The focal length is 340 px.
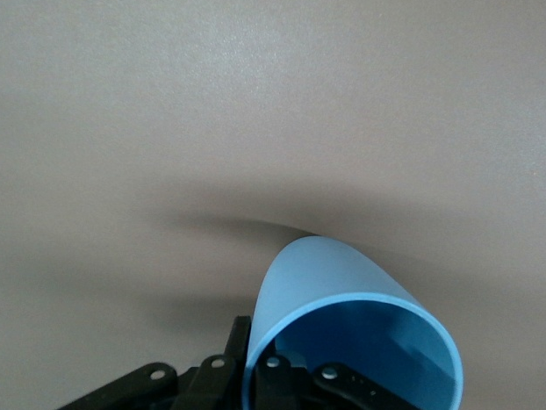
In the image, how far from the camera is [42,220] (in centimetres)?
21.3

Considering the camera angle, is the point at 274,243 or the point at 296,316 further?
the point at 274,243

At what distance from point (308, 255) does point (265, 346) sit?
60 millimetres

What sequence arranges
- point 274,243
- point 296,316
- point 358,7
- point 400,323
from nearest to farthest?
point 296,316 → point 400,323 → point 358,7 → point 274,243

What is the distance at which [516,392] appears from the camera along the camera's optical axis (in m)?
0.247

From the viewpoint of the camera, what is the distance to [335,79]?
0.194 m

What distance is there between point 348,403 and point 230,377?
0.126ft

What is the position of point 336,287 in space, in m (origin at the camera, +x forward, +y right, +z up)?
(0.117, 0.022, -0.029)

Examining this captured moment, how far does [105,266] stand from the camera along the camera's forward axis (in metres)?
0.221

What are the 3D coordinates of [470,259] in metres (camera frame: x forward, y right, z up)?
(0.221, 0.129, -0.036)

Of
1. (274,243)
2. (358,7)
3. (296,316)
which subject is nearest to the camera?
(296,316)

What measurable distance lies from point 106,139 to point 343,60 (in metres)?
0.145

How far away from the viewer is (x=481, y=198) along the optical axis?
0.693 feet

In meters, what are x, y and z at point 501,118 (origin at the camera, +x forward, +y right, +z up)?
(0.199, 0.135, 0.051)

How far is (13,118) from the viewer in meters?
0.198

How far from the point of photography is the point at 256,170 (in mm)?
206

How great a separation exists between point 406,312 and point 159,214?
151mm

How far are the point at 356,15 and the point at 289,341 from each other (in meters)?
0.186

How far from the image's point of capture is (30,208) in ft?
0.693

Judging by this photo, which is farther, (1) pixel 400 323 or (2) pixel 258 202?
(2) pixel 258 202

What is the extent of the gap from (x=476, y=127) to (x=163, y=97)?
0.605ft

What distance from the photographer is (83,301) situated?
0.227 meters

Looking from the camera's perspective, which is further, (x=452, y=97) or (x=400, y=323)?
(x=452, y=97)
